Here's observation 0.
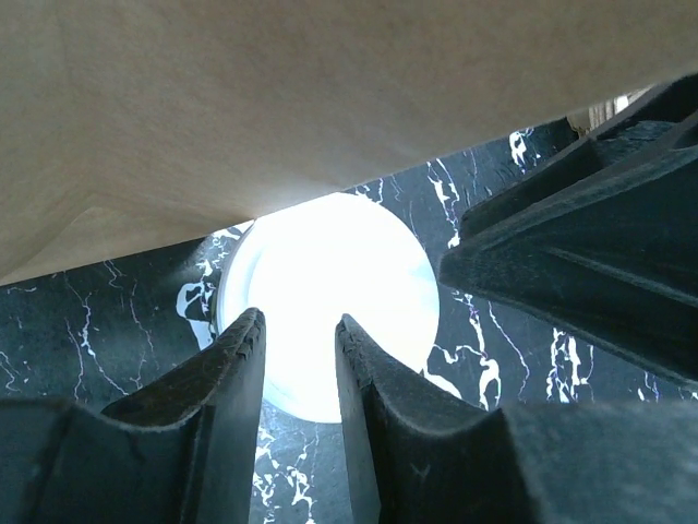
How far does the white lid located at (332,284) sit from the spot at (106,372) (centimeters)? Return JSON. {"estimate_cm": 15.3}
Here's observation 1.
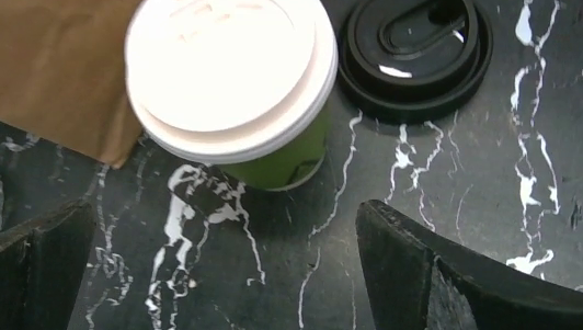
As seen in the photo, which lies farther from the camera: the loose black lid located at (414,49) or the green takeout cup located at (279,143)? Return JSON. {"estimate": "loose black lid"}
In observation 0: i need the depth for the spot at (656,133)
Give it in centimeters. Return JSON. {"estimate_cm": 14.7}
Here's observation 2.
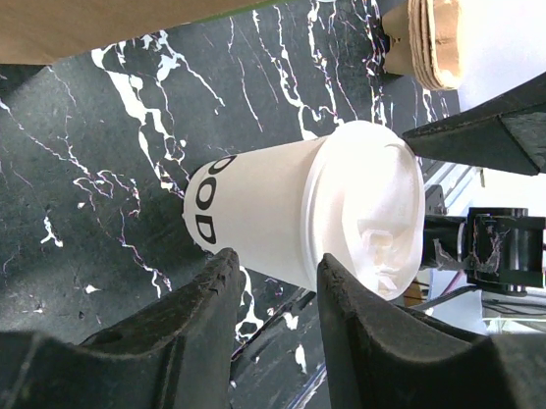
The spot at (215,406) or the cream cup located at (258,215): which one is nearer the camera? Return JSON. {"estimate": "spot at (215,406)"}
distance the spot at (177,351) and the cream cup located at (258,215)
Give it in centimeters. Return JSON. {"estimate_cm": 13.8}
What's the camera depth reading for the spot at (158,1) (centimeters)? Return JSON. {"estimate_cm": 12.9}
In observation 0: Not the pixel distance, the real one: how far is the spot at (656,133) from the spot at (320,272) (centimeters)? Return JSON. {"estimate_cm": 11.2}
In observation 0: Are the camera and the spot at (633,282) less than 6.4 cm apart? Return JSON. {"estimate": false}
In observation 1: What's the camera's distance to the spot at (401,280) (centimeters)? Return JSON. {"estimate_cm": 11.4}
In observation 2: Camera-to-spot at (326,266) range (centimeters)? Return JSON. {"estimate_cm": 12.4}
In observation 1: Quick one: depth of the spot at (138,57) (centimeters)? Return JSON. {"estimate_cm": 19.0}
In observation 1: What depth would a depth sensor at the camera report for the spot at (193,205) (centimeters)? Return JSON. {"estimate_cm": 29.5}
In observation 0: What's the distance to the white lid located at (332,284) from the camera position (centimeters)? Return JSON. {"estimate_cm": 17.1}
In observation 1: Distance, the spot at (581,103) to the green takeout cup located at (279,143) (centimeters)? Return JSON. {"estimate_cm": 18.7}
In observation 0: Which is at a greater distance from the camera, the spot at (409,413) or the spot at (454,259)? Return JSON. {"estimate": "spot at (454,259)"}
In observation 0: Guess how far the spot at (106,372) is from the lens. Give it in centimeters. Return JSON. {"estimate_cm": 24.3}
